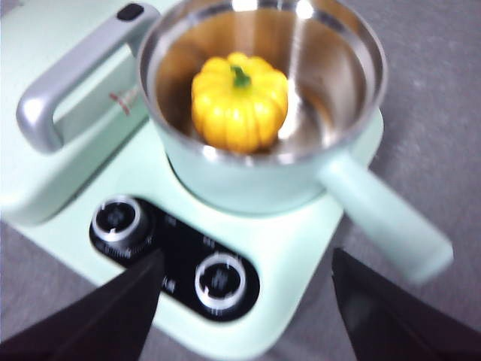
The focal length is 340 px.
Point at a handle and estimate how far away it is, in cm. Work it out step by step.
Pixel: (404, 236)
Edge pixels: (366, 233), (401, 198)
Size in the image = sqrt((401 - 366)**2 + (233 - 198)**2) = 49 px
Physical size ~ 2.8 cm
Depth = focal length * physical size / size in the image = 340 * 2.8 / 49 = 19.4 cm
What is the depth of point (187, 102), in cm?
26.8
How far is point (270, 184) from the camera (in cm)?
20.8
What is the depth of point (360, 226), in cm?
20.2
